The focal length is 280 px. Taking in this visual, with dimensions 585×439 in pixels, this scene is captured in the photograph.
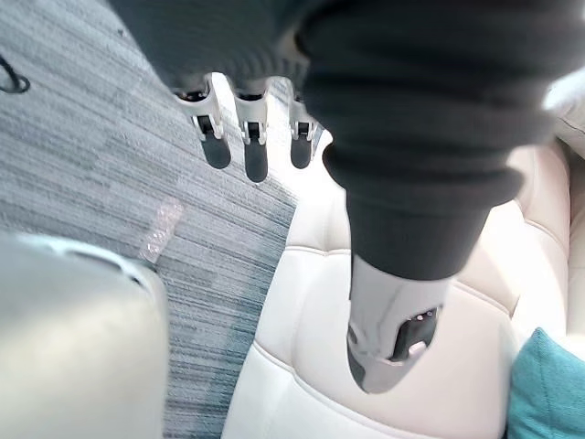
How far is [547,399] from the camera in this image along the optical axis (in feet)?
1.207

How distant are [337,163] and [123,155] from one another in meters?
0.577

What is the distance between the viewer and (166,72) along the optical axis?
0.080m

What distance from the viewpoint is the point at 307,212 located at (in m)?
0.626

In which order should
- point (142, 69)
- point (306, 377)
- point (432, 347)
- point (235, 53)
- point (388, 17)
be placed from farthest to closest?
point (142, 69)
point (306, 377)
point (432, 347)
point (235, 53)
point (388, 17)

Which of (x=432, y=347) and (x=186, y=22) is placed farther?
(x=432, y=347)

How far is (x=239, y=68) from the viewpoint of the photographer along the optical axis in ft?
0.234

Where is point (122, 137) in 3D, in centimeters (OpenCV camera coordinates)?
(-33.1, -16.7, 51.8)

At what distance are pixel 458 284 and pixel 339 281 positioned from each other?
0.162 m

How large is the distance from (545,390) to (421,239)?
485 millimetres

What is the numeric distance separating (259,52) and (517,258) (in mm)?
507

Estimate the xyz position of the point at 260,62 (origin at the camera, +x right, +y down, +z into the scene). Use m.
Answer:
(-0.010, -0.040, 0.068)

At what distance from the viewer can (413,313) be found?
74mm

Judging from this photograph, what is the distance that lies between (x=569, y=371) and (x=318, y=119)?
50.7 cm

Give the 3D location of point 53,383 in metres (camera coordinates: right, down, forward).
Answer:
(-0.138, 0.087, 0.154)

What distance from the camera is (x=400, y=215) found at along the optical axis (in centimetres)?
6.1

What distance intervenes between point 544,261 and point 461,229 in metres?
0.582

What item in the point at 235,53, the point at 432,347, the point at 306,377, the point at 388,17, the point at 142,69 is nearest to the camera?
the point at 388,17

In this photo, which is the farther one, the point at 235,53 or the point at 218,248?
the point at 218,248

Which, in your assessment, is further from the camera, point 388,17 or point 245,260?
point 245,260

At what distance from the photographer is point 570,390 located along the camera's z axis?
35.4 centimetres

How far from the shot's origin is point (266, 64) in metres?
0.068

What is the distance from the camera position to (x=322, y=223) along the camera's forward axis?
55.0cm
